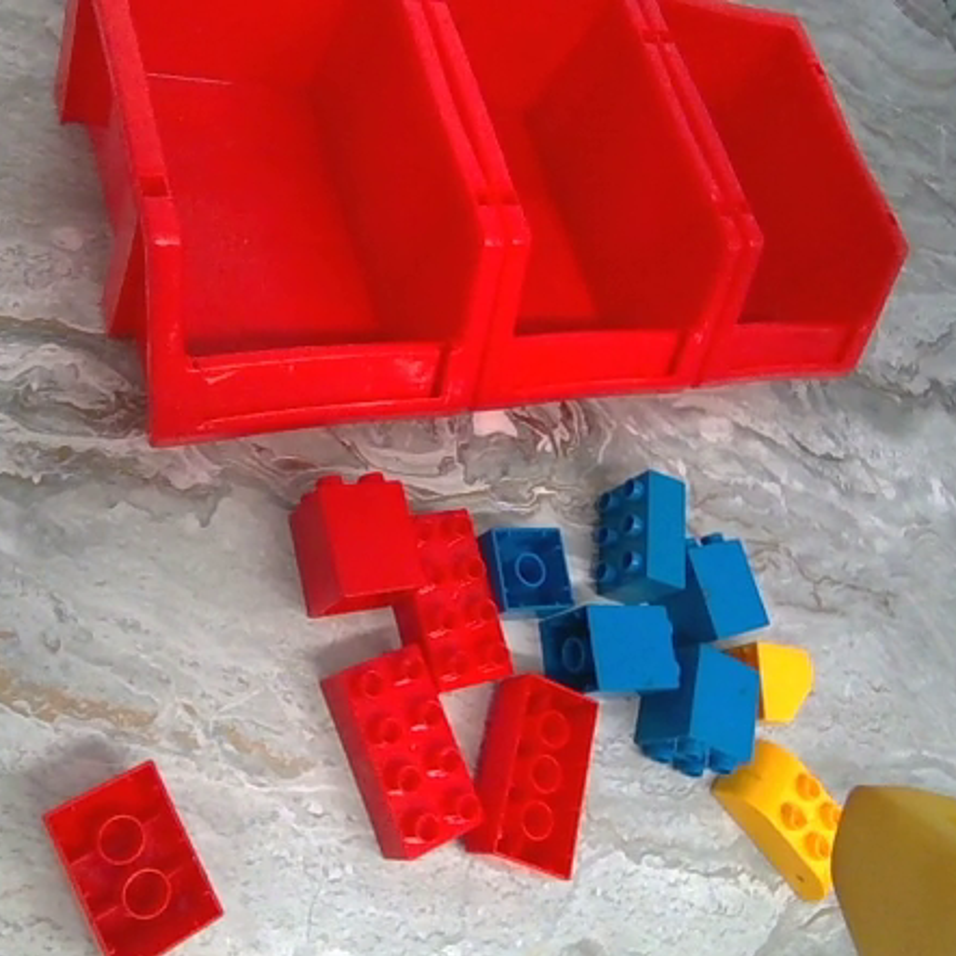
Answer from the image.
The single red brick or the blue bricks, farther from camera?
[a] the blue bricks
[b] the single red brick
a
The length of the single red brick is what?
[a] 2.5 centimeters
[b] 4.7 centimeters
b
